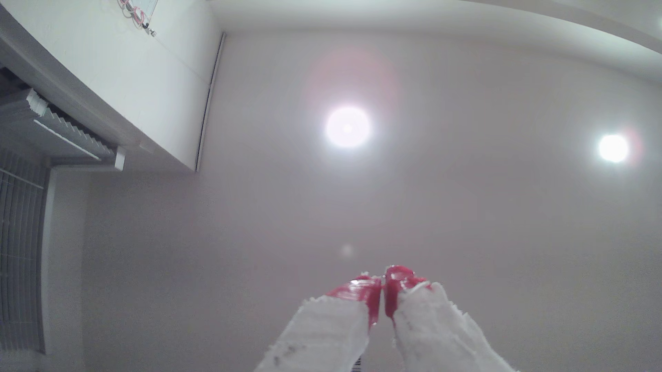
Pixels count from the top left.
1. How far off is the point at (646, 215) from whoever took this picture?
Estimated at 49.0 cm.
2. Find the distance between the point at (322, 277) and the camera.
The point at (322, 277) sits about 49.6 cm away.
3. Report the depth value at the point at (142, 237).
It's 51.3 cm away.
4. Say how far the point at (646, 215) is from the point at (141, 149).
The distance is about 69.7 cm.
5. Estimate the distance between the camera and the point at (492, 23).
That's 50.1 cm.
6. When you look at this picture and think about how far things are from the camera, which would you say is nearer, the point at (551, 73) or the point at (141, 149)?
Going with the point at (141, 149).
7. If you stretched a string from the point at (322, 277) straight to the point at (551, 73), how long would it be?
Approximately 43.0 cm.
